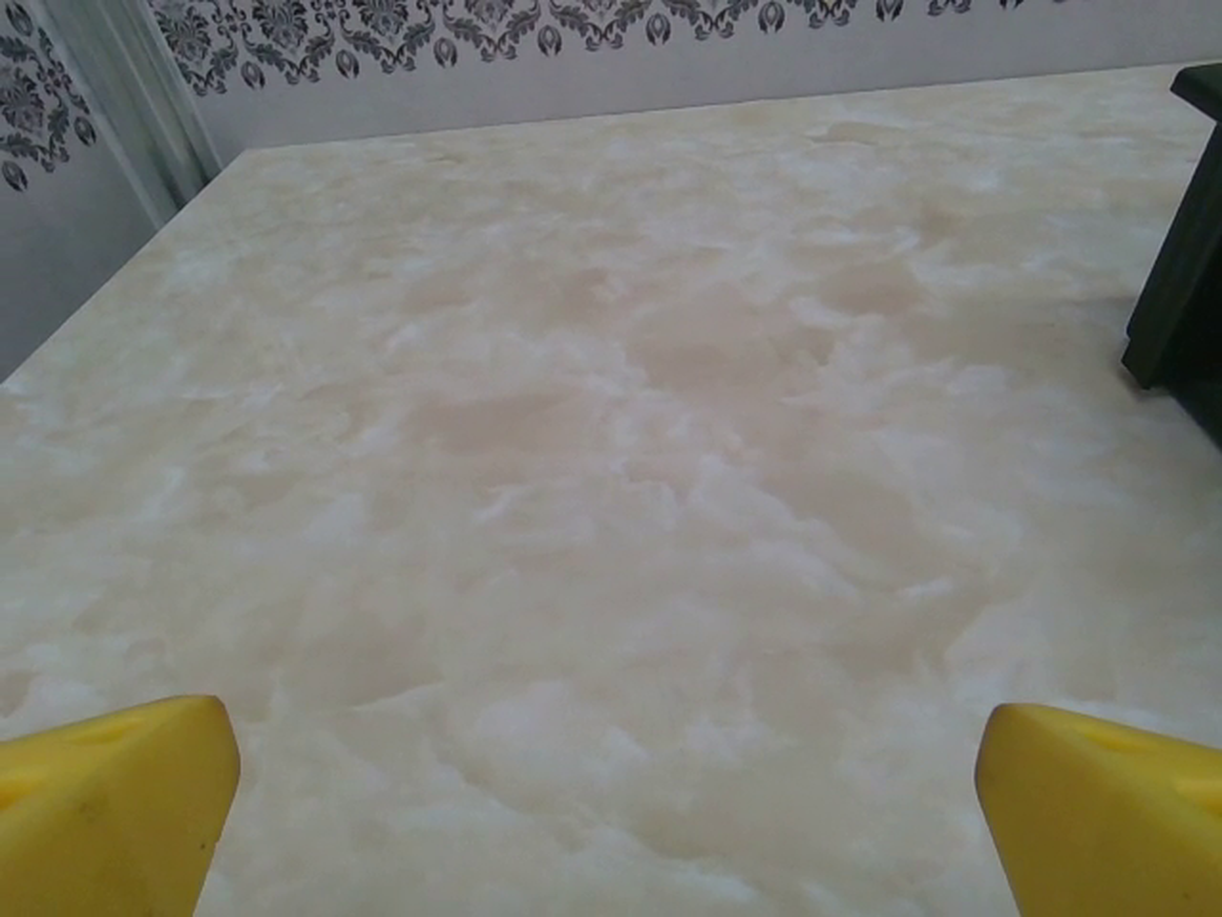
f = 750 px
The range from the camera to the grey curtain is 418mm.
